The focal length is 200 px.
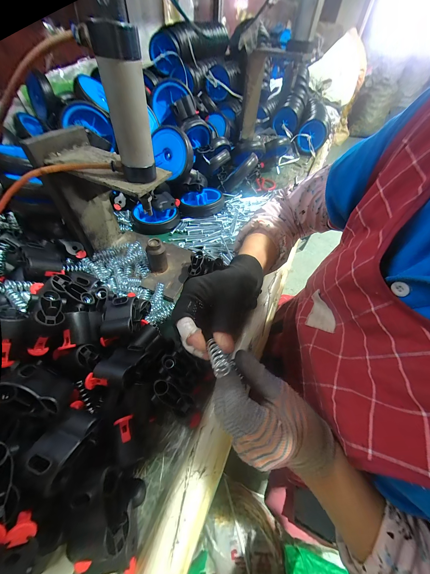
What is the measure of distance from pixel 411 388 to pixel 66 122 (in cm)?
83.5

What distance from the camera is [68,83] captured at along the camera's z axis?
820 millimetres

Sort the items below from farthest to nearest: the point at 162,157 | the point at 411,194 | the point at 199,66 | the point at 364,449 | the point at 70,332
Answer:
the point at 199,66
the point at 162,157
the point at 70,332
the point at 411,194
the point at 364,449

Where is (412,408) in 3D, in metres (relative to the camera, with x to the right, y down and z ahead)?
(0.152, 0.093, 0.155)

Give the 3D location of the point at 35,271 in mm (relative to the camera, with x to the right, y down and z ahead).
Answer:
(-280, -24, 314)

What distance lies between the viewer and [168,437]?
0.277 meters

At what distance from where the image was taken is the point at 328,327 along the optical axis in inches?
9.92

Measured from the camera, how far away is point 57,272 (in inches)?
13.30

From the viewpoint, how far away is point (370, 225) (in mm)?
214

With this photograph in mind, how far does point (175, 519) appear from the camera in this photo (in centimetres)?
21.2

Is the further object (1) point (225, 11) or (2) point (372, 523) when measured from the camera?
(1) point (225, 11)

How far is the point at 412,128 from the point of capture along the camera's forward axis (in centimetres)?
18.7

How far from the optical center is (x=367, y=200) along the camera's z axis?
0.220 meters

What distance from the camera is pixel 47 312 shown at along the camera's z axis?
24.5 centimetres

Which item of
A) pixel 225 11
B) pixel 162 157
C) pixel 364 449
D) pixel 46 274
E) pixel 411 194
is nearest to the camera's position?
pixel 364 449

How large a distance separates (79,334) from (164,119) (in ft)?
2.122

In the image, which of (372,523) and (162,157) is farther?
(162,157)

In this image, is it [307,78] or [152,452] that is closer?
[152,452]

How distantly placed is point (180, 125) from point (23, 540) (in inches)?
31.62

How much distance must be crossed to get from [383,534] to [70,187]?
0.582 meters

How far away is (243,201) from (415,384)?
1.999ft

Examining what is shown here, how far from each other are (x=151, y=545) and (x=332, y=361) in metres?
0.265

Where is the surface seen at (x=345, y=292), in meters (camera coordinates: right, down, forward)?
(0.141, 0.006, 0.218)
